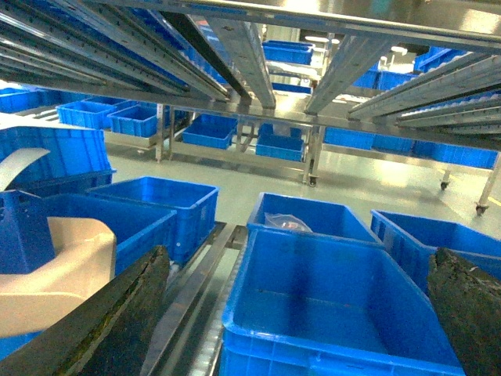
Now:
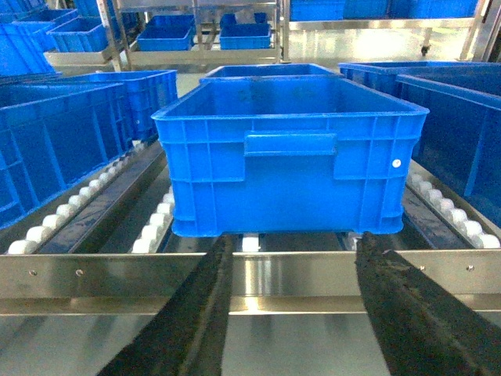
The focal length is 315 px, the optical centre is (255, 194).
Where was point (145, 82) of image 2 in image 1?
[195, 209]
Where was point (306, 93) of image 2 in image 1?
[346, 256]
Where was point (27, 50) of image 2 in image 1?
[95, 150]
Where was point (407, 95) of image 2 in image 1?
hidden
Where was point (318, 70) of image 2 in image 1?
[353, 222]
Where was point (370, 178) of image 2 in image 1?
out of view
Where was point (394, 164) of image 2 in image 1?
out of view
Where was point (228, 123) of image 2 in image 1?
[296, 348]
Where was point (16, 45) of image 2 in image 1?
[88, 148]
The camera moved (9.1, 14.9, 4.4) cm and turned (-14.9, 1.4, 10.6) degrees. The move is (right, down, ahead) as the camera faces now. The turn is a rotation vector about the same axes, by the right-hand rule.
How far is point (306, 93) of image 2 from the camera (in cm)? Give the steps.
In image 1: (346, 256)
Lens distortion: small
Corrected for the turn = (346, 256) rotated by (14.9, -1.4, -10.6) degrees = (339, 157)
Shift in y = 157 − 93 = 64 px
Pixels from centre = 157 − 194 = -37 px
Depth = (focal length × move down − pixels from centre × move ahead) / shift = (315 × 14.9 − (-37) × 4.4) / 64 = (4693.5 − (-162.8)) / 64 = 4856.3 / 64 = 75.9 cm
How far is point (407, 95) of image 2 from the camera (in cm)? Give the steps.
In image 1: hidden, so can't triangulate
Depth by eye ≈ 70.4 cm
